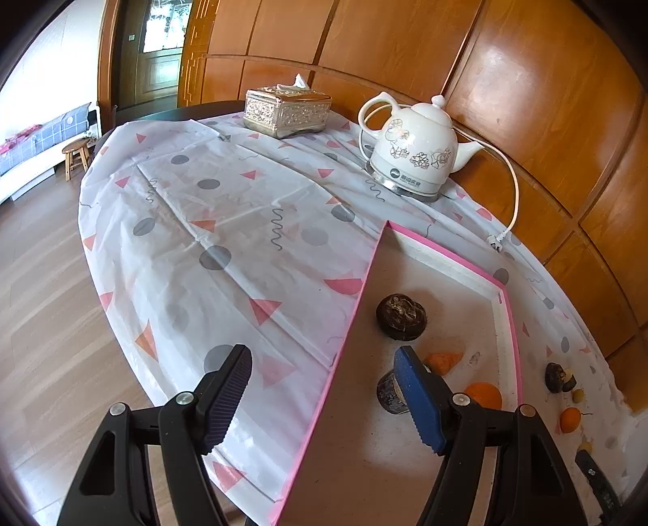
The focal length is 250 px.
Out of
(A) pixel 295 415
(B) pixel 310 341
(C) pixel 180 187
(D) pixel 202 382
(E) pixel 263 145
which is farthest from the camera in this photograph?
(E) pixel 263 145

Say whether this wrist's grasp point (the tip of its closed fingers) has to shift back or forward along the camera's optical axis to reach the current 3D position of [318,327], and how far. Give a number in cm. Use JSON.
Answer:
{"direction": "forward", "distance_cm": 6.2}

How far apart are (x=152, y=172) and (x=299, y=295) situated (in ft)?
0.94

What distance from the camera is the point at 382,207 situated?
1.075 ft

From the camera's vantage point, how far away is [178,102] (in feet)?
5.46

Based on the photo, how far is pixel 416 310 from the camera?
7.66 inches

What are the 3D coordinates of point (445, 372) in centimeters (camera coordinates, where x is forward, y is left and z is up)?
(17.2, -9.9, -7.3)

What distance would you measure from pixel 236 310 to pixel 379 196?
0.27m

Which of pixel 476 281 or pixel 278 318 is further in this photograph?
pixel 476 281

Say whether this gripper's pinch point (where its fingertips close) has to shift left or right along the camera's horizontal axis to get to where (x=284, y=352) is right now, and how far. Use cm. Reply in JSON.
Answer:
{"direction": "left", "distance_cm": 2.7}

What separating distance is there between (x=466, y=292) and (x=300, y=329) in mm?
212

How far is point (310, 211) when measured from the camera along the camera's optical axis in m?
0.29

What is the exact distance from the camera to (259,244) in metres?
0.23

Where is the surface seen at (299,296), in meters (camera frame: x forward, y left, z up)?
(0.207, 0.019, -0.013)

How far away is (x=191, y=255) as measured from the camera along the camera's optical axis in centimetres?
20.2

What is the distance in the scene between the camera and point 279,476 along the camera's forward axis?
0.12m

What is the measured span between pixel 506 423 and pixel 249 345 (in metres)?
0.16

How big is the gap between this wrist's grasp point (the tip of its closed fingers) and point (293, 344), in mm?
52

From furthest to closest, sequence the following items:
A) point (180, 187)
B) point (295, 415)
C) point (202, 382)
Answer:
1. point (180, 187)
2. point (295, 415)
3. point (202, 382)

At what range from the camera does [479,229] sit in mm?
406

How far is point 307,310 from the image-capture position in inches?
7.86

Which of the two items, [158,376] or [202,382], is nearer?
[202,382]

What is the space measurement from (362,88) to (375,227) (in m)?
0.45

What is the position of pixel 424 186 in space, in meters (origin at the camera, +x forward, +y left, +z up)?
(0.379, -0.176, 0.163)

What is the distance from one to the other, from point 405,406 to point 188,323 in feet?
0.54

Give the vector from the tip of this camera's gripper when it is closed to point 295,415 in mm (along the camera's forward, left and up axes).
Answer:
(14, 17, -53)

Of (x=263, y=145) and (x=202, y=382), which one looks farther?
(x=263, y=145)
